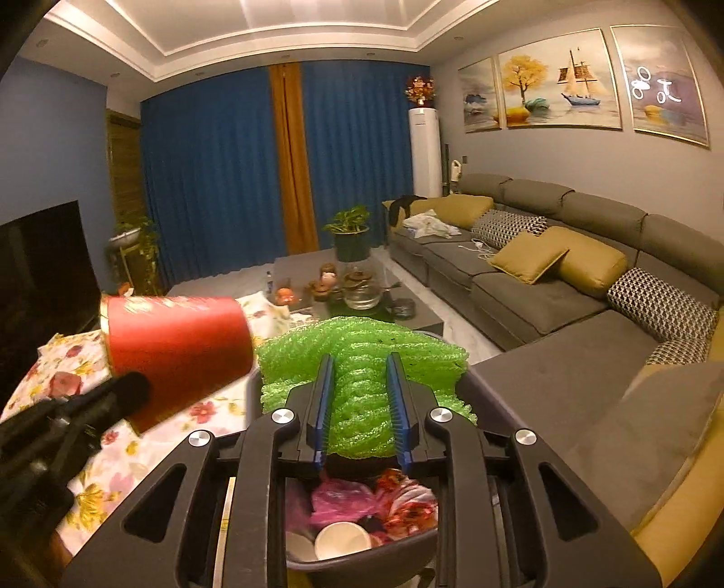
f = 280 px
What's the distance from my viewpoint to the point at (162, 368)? Approx. 0.11 m.
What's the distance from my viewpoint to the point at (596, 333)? Approx. 0.84 m.
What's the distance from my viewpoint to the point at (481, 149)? Approx. 2.40 m.
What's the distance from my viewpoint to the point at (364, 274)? Approx. 1.04 m.
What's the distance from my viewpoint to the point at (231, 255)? Approx. 3.00 m.
